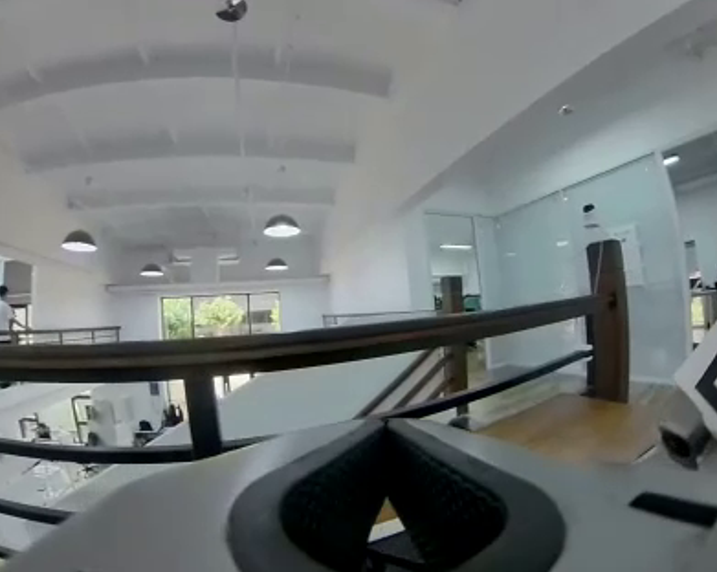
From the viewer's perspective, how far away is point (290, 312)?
18.409 feet

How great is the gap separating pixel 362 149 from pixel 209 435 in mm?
4259

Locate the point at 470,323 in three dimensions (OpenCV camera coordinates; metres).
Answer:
(0.298, 0.102, 0.700)

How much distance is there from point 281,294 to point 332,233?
5.299 feet

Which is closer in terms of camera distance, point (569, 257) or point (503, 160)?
point (569, 257)

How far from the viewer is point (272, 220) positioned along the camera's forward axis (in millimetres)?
3717

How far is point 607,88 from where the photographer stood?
178.0 centimetres

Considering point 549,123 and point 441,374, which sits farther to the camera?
point 549,123

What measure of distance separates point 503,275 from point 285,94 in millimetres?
3931

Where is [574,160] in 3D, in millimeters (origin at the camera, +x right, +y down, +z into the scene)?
(2541, -1509, 2553)

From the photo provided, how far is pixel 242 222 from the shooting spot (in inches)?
212.49

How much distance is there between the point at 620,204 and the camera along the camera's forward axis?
220.3 cm

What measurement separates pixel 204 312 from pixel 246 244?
5.539 feet

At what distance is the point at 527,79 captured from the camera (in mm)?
1258

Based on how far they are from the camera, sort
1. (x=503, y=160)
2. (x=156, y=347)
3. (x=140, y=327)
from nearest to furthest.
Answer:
(x=156, y=347)
(x=503, y=160)
(x=140, y=327)

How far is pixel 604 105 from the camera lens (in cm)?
200.8

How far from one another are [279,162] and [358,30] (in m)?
2.353

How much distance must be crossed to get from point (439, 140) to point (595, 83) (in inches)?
52.73

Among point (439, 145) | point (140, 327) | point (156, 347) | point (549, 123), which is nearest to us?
point (156, 347)

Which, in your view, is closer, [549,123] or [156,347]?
[156,347]

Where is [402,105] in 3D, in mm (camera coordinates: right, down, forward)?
(469, -2048, 2768)

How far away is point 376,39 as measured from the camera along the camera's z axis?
2.289m

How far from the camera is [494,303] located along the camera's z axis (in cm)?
386.1
